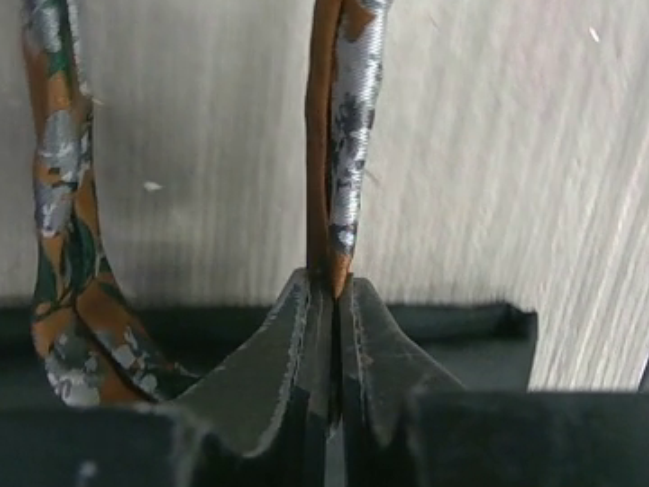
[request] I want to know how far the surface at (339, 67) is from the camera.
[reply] 13.2 centimeters.
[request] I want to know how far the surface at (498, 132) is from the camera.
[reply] 19.3 centimeters.
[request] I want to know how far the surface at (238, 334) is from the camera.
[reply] 19.3 centimeters.
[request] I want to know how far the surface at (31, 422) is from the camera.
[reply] 3.4 centimeters.
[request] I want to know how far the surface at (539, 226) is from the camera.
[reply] 21.0 centimeters.
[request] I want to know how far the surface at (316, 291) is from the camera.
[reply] 13.2 centimeters.
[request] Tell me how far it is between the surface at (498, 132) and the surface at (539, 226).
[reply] 3.5 centimeters.
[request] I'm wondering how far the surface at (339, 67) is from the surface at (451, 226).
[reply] 8.3 centimeters.
